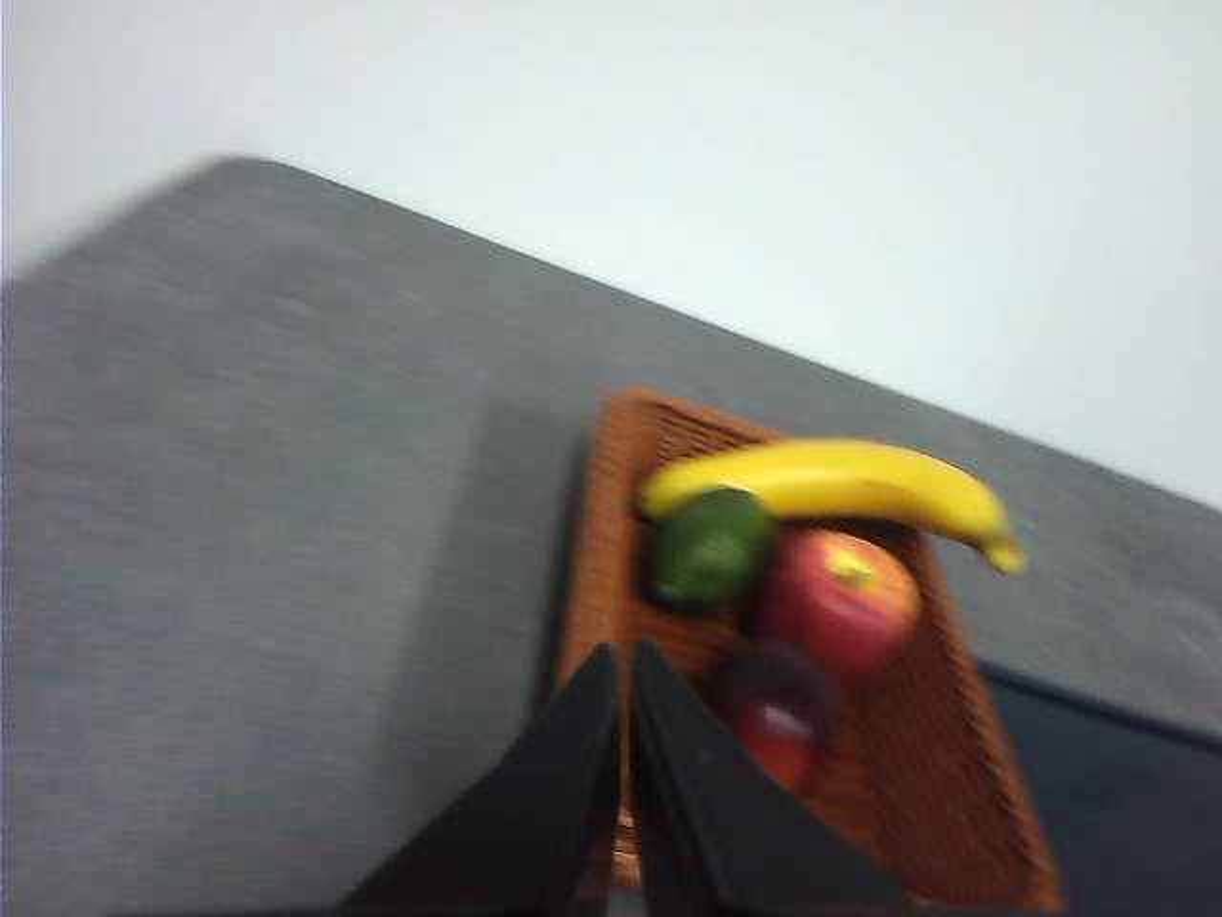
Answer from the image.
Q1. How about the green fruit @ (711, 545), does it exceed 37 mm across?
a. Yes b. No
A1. a. Yes

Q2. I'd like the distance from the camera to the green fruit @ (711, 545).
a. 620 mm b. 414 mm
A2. b. 414 mm

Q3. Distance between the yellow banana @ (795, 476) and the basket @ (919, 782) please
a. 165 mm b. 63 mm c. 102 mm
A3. a. 165 mm

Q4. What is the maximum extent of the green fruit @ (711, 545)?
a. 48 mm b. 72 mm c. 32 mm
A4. b. 72 mm

